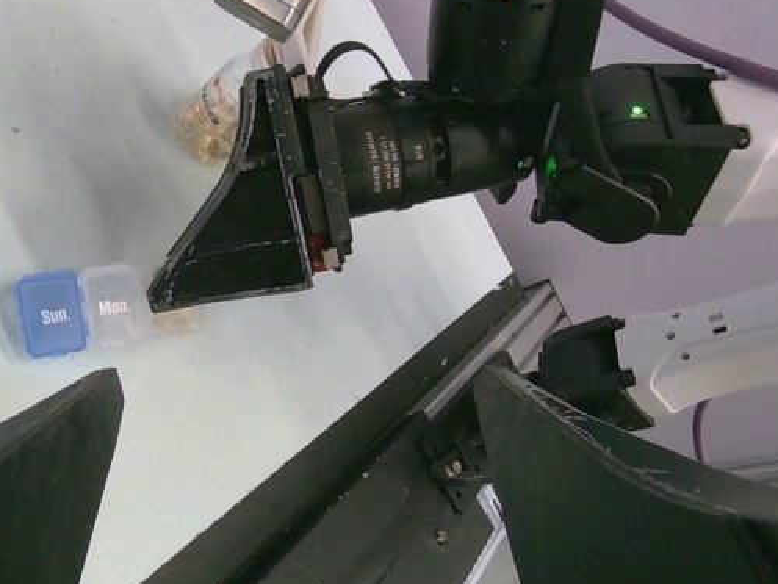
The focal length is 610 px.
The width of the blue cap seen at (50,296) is 27 millimetres.
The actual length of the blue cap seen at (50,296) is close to 40 millimetres.
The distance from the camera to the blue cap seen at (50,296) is 297 millimetres.
